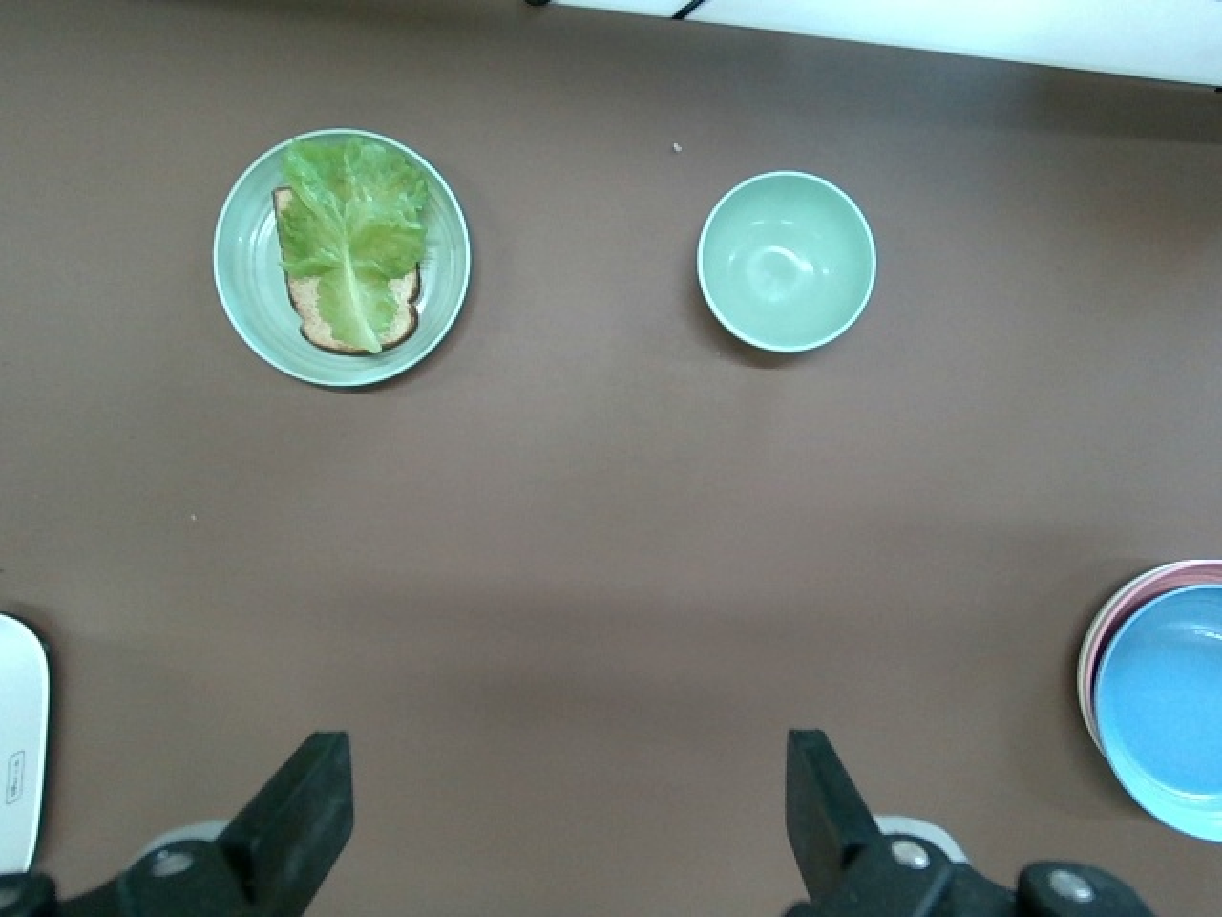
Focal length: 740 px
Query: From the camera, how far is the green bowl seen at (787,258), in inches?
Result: Around 23.0 in.
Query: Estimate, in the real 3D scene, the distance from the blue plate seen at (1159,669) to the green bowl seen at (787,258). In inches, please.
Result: Around 17.8 in.
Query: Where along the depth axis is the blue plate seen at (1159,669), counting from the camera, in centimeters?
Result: Around 59.7 cm.
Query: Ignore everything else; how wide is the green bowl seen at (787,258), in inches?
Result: Around 5.3 in.
